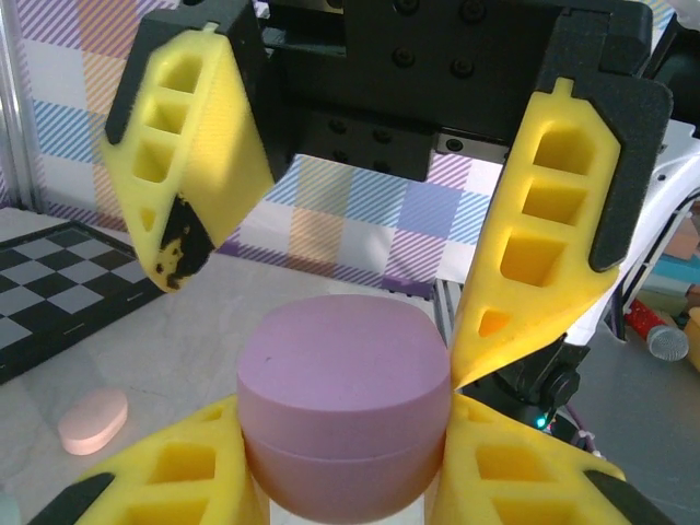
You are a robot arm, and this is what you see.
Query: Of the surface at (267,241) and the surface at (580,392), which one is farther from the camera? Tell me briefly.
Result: It's the surface at (267,241).
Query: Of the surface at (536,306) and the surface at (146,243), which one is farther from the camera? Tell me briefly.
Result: It's the surface at (146,243).
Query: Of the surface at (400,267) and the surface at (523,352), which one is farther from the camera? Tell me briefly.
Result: It's the surface at (400,267).
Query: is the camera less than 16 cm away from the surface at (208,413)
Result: yes
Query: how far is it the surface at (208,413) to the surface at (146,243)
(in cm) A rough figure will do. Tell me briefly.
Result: Approximately 5 cm.
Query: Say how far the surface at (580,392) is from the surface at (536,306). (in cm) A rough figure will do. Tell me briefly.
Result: It comes to 57 cm.
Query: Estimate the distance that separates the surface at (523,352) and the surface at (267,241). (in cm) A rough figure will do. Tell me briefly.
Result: roughly 70 cm
